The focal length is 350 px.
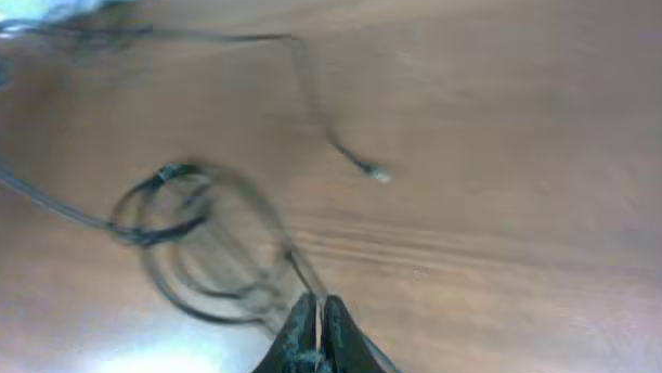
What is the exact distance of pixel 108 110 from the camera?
57.5 cm

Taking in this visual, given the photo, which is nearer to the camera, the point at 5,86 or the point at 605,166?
the point at 605,166

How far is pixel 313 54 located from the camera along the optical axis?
0.434m

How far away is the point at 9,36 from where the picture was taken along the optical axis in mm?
773

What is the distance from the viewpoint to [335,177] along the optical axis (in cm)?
38.5

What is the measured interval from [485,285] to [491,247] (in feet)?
0.108

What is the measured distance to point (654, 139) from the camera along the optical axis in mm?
283

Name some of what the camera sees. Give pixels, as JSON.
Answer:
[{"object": "thin strand", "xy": [299, 272]}]

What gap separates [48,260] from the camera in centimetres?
54.6

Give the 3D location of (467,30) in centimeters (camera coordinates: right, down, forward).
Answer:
(14.1, -16.1, 36.4)

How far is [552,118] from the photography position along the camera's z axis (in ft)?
1.032

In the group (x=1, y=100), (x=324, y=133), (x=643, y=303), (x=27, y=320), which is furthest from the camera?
(x=1, y=100)

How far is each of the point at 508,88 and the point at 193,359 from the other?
0.444m

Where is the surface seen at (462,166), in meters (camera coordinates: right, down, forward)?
(0.124, -0.019, 0.335)

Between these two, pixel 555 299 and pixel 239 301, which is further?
pixel 239 301

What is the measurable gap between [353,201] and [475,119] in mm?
143

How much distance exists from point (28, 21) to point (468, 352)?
3.278 ft

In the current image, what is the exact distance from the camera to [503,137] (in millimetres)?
327
